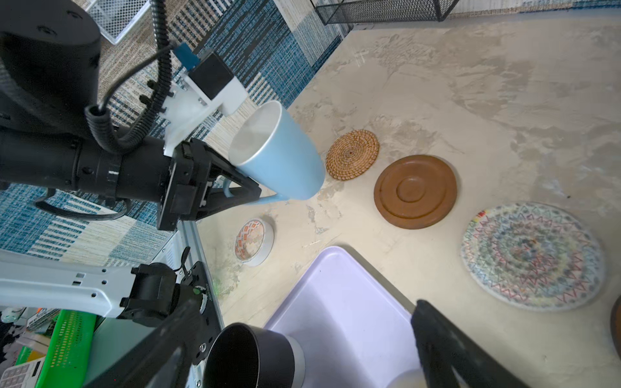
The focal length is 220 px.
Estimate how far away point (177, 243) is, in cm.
65.0
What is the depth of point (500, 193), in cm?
26.6
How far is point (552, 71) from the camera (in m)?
0.30
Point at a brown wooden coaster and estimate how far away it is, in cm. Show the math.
Location: (415, 193)
Edges: (413, 155), (417, 228)
Apparent size = sqrt((417 - 413)**2 + (228 - 155)**2) = 73 px
True size ~ 10.9 cm
Depth = focal length * true size / apparent size = 220 * 10.9 / 73 = 32.8 cm
